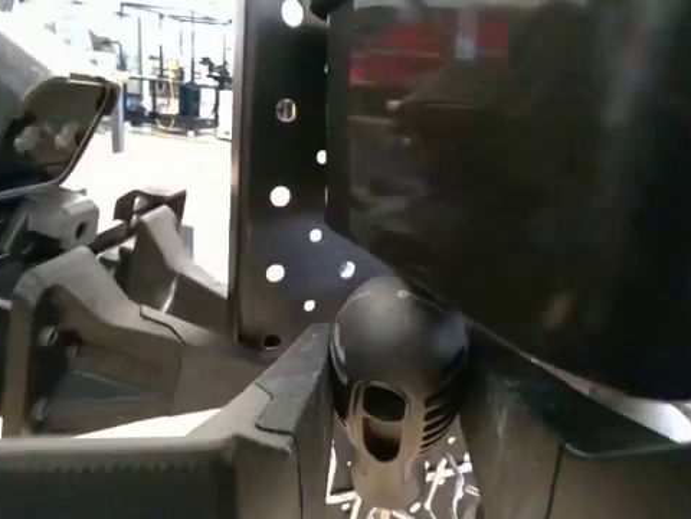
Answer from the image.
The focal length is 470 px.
### Does the spot at x=20, y=255 lie beyond 370 millimetres of the camera?
no

### Estimate depth: the spot at x=431, y=415. Roughly is fine.
84 millimetres

### Range to the spot at x=537, y=379? Roughly is fine.
76 millimetres

### Report the point-to-point distance between the spot at x=265, y=215 and the spot at x=20, y=255. Roughly is fine.
82 millimetres

